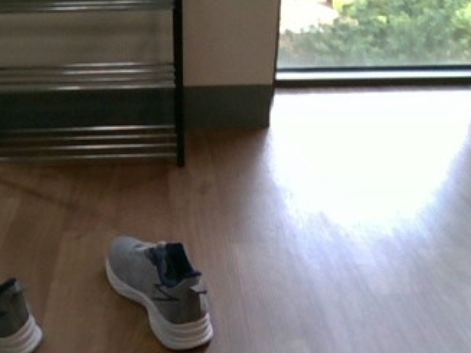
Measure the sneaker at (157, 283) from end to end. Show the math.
True size ≈ 19.9 cm
Edge pixels: (129, 237), (197, 346)
Size in pixels = sqrt((197 - 129)^2 + (346 - 237)^2) = 128 px
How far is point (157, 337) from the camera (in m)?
0.853
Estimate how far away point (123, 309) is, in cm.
91.3
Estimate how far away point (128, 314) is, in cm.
89.9
